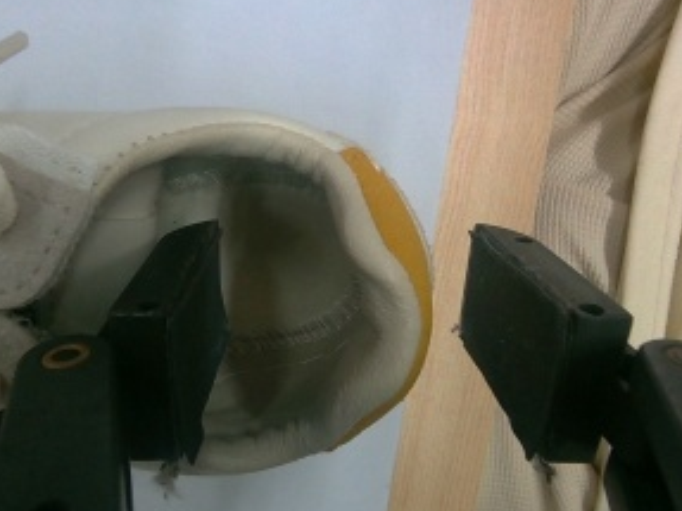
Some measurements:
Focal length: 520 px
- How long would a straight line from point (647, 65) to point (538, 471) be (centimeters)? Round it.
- 19 centimeters
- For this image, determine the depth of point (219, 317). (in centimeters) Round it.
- 9 centimeters
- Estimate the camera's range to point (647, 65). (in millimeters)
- 231 millimeters
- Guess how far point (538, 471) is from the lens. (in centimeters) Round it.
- 25 centimeters
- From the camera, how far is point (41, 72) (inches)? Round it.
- 5 inches
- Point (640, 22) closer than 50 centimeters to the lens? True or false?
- True
